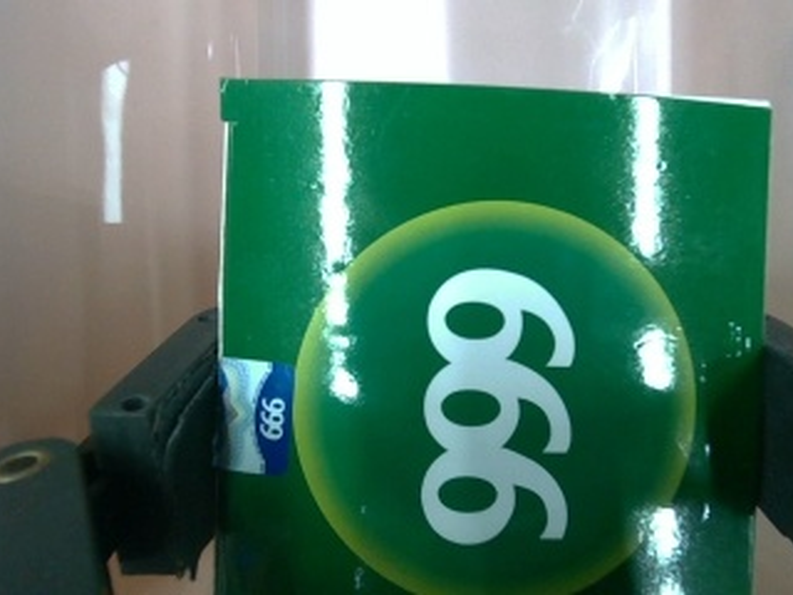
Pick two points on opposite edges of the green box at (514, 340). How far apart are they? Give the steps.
Physical size ≈ 7.6 cm
Endpoints: (220, 336), (761, 344)
Size in the image = √((761 − 220)² + (344 − 336)²) = 541 px
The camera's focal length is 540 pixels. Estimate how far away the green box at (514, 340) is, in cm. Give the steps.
Distance from the camera = focal length × physical size / size in the image = 540 × 7.6 / 541 = 7.6 cm
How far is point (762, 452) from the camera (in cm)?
7.6
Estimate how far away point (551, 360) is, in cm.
7.4
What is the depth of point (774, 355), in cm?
7.4
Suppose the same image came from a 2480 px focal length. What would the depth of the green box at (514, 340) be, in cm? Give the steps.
Distance from the camera = focal length × physical size / size in the image = 2480 × 7.6 / 541 = 34.8 cm
